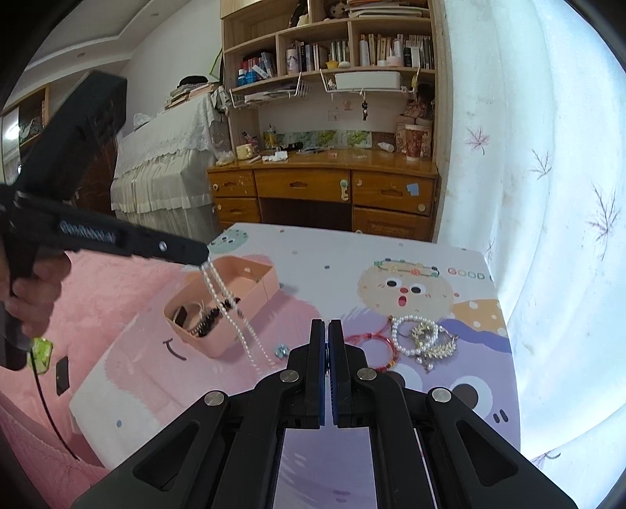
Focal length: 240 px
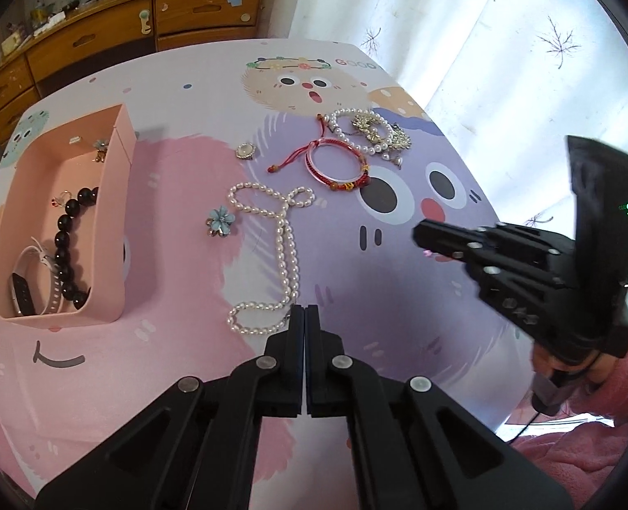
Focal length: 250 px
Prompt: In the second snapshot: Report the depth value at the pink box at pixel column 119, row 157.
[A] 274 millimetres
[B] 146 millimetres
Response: [B] 146 millimetres

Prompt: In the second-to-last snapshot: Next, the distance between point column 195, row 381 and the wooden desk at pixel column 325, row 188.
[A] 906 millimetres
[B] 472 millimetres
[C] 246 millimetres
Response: [A] 906 millimetres

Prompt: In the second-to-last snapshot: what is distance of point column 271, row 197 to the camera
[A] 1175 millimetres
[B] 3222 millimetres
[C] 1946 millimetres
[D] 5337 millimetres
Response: [A] 1175 millimetres

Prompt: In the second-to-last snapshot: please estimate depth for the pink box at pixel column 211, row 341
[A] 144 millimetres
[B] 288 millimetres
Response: [B] 288 millimetres

